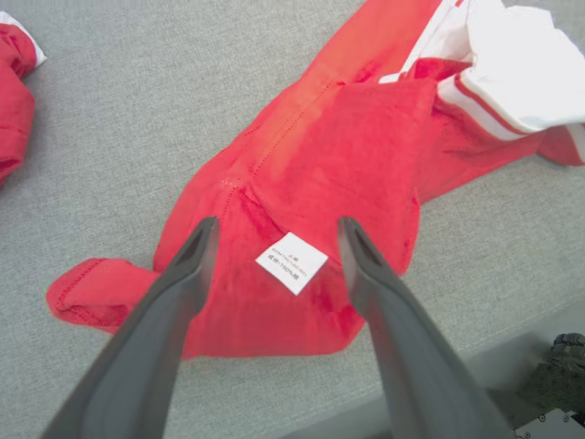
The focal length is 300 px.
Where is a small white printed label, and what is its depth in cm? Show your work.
Location: (292, 262)
Opposite edges: (273, 244), (312, 277)
Size in pixels = sqrt((312 - 273)**2 + (277 - 244)**2) = 51 px
Physical size ~ 2.6 cm
Distance = focal length * physical size / size in pixels = 300 * 2.6 / 51 = 15.3 cm
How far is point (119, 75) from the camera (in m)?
0.242
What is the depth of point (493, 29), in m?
0.150
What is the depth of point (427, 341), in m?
0.063
